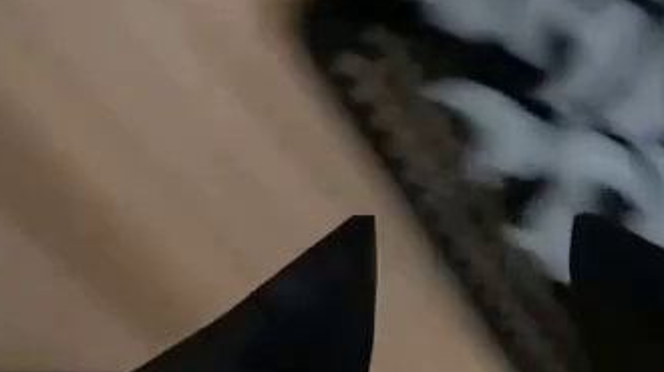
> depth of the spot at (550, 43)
About 16.1 cm
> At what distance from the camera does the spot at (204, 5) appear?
About 18.2 cm
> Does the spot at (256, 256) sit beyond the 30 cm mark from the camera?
No
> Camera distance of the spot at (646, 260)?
About 8.4 cm
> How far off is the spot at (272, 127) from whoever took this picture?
About 19.3 cm
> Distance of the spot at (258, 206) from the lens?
About 20.3 cm
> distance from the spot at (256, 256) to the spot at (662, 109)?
About 12.5 cm
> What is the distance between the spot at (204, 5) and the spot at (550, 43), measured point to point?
About 9.4 cm
